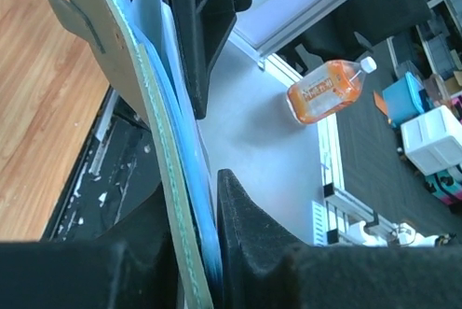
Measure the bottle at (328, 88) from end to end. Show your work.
Physical size: about 20.4 cm
Edges: (292, 111), (374, 61)
Size in pixels = sqrt((374 - 292)^2 + (111 - 61)^2) = 96 px
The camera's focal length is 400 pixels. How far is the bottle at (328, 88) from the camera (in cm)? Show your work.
Depth = focal length * physical size / size in pixels = 400 * 20.4 / 96 = 85.0 cm
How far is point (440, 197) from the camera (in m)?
4.009
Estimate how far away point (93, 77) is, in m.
0.587
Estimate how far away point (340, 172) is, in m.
0.971
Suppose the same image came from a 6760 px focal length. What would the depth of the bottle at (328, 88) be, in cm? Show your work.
Depth = focal length * physical size / size in pixels = 6760 * 20.4 / 96 = 1436.5 cm
